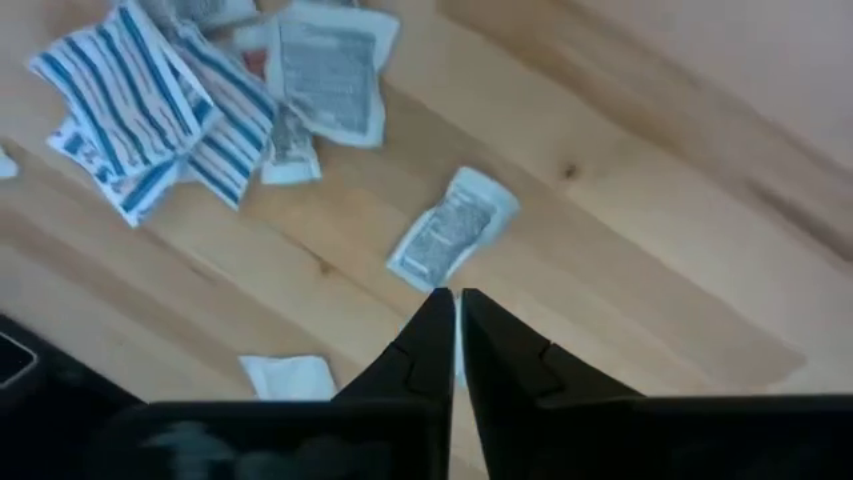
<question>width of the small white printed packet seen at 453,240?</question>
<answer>~2.6 cm</answer>
